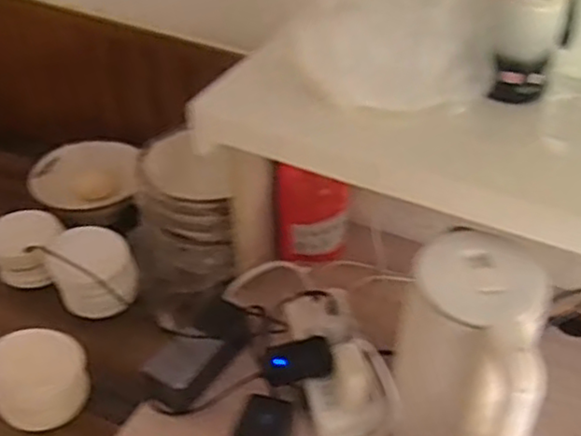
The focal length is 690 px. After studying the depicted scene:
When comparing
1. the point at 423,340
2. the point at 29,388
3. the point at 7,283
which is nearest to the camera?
the point at 423,340

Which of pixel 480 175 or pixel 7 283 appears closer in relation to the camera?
pixel 480 175

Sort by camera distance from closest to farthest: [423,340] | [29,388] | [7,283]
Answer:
[423,340], [29,388], [7,283]

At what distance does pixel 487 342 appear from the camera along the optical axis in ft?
1.871

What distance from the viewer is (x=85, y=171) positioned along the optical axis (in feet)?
3.564

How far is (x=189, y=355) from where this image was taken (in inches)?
30.29

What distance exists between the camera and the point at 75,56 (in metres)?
1.111

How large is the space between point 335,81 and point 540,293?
28.9 cm

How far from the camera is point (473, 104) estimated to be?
670 millimetres

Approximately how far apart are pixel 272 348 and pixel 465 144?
34.6cm

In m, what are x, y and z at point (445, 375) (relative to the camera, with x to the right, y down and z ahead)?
(0.146, 0.148, 0.635)

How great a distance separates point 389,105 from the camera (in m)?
0.687

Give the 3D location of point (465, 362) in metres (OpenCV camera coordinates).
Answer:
(0.156, 0.128, 0.598)

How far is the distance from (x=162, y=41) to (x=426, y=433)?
0.667m

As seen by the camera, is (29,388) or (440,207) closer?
(440,207)

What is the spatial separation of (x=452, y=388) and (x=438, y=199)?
183 millimetres

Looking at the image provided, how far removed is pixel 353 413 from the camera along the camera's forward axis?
0.735 metres

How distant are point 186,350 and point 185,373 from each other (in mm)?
31

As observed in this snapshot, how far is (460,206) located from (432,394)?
185 millimetres

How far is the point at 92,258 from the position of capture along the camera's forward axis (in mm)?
905

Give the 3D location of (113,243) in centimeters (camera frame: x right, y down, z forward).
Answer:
(-22.8, 3.4, 93.4)

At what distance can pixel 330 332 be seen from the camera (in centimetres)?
77.9

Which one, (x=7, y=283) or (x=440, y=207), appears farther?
(x=7, y=283)
